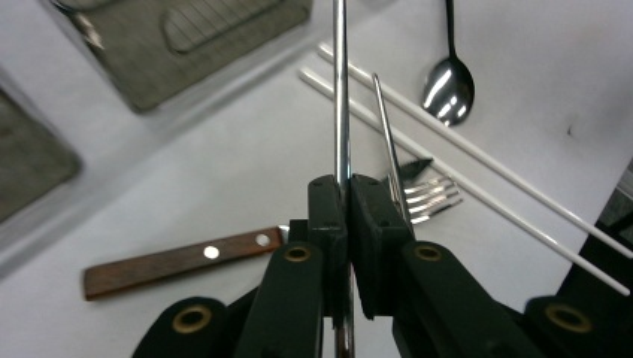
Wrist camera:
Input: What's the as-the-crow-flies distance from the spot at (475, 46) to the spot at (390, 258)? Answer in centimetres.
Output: approximately 26 centimetres
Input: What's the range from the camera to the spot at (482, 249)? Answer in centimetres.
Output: approximately 20 centimetres
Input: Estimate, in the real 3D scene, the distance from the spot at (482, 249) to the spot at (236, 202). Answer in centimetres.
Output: approximately 15 centimetres
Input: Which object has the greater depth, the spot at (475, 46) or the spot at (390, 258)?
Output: the spot at (475, 46)
